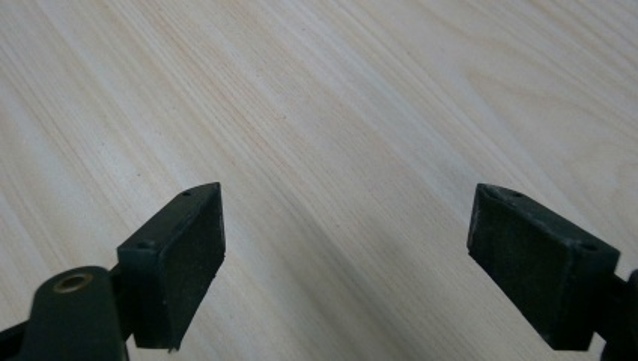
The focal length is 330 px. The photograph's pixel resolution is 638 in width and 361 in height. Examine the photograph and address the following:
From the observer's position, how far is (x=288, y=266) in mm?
135

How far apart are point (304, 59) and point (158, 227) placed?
11.3 centimetres

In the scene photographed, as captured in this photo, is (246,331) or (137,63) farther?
(137,63)

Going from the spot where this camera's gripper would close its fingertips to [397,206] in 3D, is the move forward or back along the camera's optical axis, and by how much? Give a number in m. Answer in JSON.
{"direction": "forward", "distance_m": 0.026}

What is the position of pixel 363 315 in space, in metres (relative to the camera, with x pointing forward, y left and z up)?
(0.130, -0.018, -0.053)

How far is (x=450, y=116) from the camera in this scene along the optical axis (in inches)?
5.79

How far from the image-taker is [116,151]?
14.9 centimetres

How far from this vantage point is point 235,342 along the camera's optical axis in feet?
0.424

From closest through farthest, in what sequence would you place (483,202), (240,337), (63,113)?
1. (483,202)
2. (240,337)
3. (63,113)

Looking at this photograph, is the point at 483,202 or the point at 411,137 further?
the point at 411,137

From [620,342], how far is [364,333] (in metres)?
0.082

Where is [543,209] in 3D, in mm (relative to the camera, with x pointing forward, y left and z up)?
(78, -54, -7)

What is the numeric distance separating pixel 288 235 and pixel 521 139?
0.363 ft

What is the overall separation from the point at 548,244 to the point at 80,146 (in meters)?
0.181

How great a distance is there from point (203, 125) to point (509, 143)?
137mm

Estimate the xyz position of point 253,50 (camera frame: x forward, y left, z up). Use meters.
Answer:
(0.158, 0.031, 0.064)

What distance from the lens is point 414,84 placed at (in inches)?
5.95

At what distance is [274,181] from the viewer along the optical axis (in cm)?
14.3

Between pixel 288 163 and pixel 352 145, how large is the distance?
0.030 meters

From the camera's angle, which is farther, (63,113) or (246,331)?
(63,113)

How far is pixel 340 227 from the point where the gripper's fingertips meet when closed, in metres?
0.028

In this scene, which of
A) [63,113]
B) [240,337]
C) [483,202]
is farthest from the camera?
[63,113]

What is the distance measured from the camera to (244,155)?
147 mm

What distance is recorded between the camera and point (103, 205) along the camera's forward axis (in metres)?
0.144

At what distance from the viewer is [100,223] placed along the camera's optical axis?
5.59 inches

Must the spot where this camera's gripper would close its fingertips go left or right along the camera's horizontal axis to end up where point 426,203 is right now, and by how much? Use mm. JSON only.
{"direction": "right", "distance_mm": 37}

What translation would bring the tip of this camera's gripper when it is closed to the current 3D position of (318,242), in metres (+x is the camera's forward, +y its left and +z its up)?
(0.024, 0.009, -0.017)
